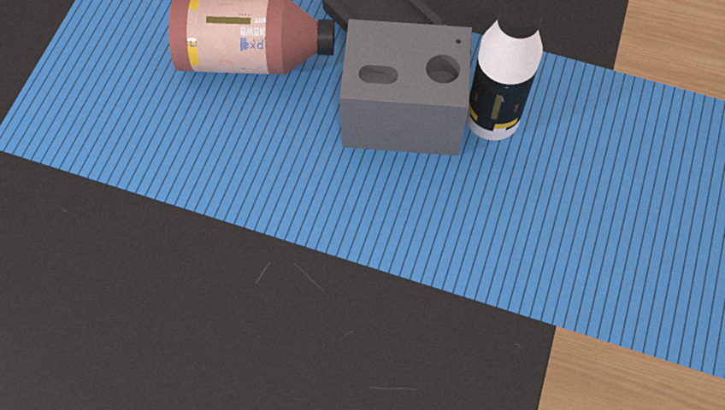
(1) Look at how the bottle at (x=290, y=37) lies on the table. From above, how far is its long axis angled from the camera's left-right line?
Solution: roughly 2°
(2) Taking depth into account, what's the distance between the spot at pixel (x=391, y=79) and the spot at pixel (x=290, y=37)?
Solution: roughly 3.8 in
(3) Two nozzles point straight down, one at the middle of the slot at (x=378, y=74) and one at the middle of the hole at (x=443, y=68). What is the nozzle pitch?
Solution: roughly 2.0 in
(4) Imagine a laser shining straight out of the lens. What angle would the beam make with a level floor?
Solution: roughly 65°
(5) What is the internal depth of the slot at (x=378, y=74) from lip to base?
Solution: roughly 0.5 in
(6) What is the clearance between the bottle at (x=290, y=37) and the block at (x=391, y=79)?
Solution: roughly 0.6 in
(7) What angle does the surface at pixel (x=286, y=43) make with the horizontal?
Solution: roughly 57°
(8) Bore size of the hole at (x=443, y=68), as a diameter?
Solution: roughly 1.0 in
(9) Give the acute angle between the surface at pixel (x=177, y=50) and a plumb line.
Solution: roughly 27°
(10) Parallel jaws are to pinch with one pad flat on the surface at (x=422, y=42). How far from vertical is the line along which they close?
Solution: roughly 0°
